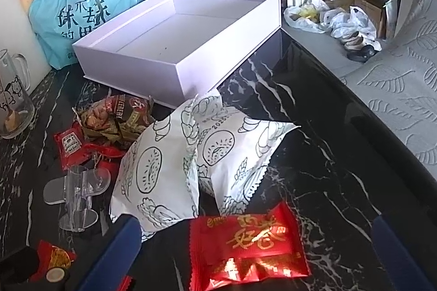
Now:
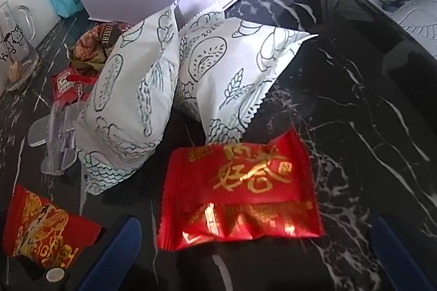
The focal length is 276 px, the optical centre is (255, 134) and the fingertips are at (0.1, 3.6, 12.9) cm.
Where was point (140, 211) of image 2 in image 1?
[167, 264]
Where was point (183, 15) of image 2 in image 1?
[184, 95]
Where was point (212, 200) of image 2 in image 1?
[231, 256]
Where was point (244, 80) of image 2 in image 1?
[248, 166]
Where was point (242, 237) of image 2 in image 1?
[252, 280]
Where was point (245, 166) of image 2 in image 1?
[255, 231]
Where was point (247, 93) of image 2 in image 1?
[249, 175]
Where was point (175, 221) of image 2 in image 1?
[201, 271]
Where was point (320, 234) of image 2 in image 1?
[308, 274]
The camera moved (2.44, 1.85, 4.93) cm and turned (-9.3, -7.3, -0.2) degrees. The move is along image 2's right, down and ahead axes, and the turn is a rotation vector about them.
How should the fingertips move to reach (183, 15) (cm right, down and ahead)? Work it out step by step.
Match in image 1: (184, 95)
Lens distortion: too large to triangulate
Depth ≈ 21.9 cm
Right of the camera ≈ -6.3 cm
Down from the camera ≈ -10.4 cm
Offset = (right, down, depth) − fingertips = (-6.3, -10.4, 21.9) − (0.1, 3.6, 12.9) = (-6.4, -14.0, 9.0) cm
Is that point where the fingertips would close? no
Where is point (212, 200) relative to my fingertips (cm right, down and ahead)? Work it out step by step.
Match in image 1: (231, 256)
Lens distortion: large, but it has little effect on this depth
Corrected for the turn = (231, 256) rotated by (9.3, 7.3, 0.2) degrees = (266, 205)
Parallax in x = 266 − 212 = 54 px
Pixels from centre = 266 − 255 = 11 px
Depth = (focal length × move right − pixels from centre × move ahead) / parallax = (276 × 2.44 − 11 × 4.93) / 54 = (673.44 − 54.23) / 54 = 619.21 / 54 = 11.5 cm
Right of the camera ≈ -1.8 cm
Down from the camera ≈ 2.9 cm
Offset = (right, down, depth) − fingertips = (-1.8, 2.9, 11.5) − (0.1, 3.6, 12.9) = (-1.9, -0.7, -1.4) cm
Is that point where the fingertips would close? maybe
